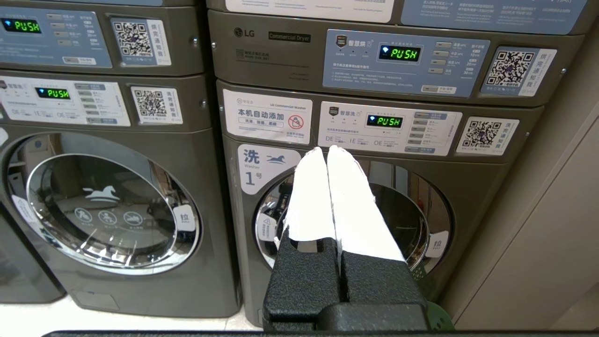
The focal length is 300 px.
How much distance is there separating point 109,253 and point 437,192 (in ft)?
3.34

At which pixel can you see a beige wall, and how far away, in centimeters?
(552, 225), 75.7 centimeters

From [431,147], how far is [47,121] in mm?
876

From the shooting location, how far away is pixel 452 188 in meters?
0.73

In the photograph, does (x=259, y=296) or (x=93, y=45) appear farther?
(x=259, y=296)

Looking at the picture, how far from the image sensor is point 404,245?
85.6 cm

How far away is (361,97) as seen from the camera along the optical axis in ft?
1.97

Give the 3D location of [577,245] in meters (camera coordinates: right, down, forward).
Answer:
(0.717, 0.200, 0.780)

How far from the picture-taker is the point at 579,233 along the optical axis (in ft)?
2.49

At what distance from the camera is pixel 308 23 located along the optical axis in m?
0.53

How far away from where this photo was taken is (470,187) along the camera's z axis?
2.380 feet

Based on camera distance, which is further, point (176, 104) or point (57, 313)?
point (57, 313)

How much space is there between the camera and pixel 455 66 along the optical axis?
550 millimetres

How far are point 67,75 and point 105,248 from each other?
0.59 metres

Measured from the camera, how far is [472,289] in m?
0.95

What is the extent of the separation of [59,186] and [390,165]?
0.90 m

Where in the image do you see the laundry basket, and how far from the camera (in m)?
(440, 321), 0.979 m

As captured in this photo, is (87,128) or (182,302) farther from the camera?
(182,302)

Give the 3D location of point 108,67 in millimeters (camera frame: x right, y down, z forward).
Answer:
(-398, -207, 624)
